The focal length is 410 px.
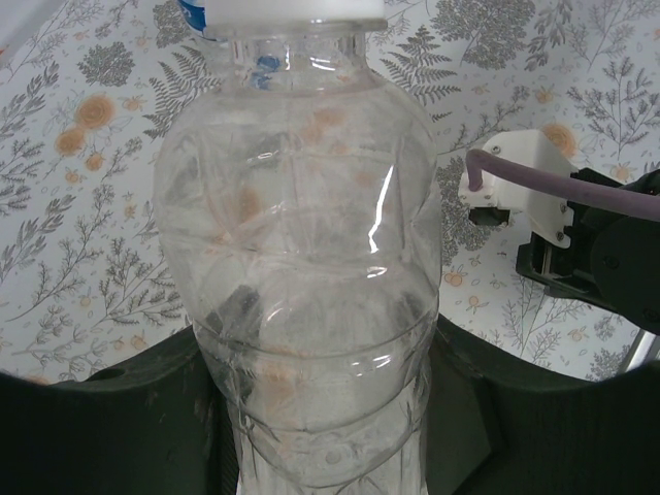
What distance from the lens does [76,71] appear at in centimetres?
44.6

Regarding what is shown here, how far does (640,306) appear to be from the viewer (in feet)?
0.602

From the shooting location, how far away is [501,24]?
441mm

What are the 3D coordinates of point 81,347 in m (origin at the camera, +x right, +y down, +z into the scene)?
(-0.230, 0.093, 0.377)

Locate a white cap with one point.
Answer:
[299, 8]

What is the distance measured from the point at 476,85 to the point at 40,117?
47.1 centimetres

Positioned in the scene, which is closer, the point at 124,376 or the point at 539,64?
the point at 124,376

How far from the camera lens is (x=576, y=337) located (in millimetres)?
364

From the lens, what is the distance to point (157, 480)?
2.80 inches

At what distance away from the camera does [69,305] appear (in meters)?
0.386

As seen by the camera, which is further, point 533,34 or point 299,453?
point 533,34

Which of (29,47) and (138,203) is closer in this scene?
(138,203)

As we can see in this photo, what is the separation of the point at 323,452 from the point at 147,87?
46.5 centimetres

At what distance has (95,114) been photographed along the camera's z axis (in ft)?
1.418

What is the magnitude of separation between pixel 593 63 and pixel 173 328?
51.0cm

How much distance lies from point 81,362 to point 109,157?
20.8 centimetres

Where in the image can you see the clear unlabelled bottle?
(309,268)

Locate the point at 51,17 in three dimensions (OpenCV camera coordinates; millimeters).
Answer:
(-319, -268, 464)

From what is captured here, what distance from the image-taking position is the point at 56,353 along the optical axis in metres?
0.377
